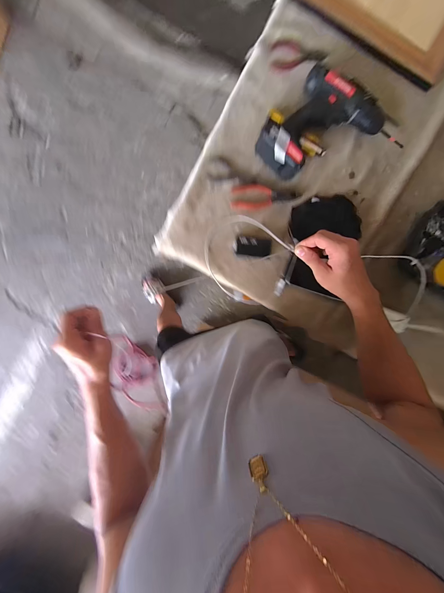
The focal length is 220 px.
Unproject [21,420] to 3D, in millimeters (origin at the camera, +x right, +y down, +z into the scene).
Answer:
(-1290, 795, 1430)

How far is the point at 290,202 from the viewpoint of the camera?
1.667 ft

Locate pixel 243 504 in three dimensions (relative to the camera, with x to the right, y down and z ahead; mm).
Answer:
(16, 155, 166)

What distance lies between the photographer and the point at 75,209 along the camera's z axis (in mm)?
1254

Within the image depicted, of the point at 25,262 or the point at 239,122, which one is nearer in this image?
the point at 239,122

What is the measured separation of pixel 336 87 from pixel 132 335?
4.452ft

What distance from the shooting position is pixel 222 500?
0.179 m

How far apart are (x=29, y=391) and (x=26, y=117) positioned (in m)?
1.590

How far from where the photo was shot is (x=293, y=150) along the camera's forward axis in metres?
0.432

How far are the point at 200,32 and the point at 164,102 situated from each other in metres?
0.370

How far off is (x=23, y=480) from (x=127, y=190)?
2.086 meters

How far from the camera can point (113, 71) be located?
1189 millimetres

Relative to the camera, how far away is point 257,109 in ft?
1.569

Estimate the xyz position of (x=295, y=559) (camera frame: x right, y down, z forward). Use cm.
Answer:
(4.4, 15.6, 13.2)

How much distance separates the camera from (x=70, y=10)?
3.660 ft

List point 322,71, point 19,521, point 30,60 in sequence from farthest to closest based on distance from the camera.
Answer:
point 19,521, point 30,60, point 322,71

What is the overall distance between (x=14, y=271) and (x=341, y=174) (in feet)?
5.562

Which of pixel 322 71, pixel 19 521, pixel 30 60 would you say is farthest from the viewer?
pixel 19 521

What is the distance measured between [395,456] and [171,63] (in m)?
1.753

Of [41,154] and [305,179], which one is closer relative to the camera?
[305,179]

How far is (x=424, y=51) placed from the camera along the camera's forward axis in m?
0.467

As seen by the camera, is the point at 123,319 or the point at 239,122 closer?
the point at 239,122

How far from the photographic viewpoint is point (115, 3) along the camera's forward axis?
3.677 feet
